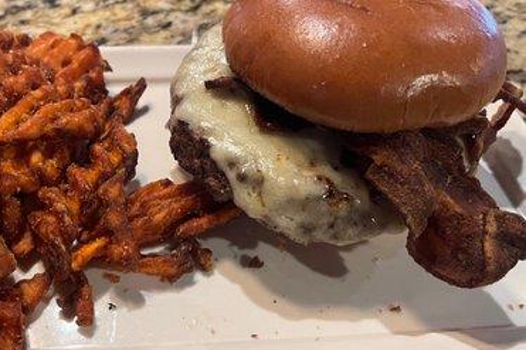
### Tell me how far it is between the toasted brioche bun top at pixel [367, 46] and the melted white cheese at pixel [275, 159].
5.2 cm.

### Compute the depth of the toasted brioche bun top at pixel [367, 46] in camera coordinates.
36.4 cm.

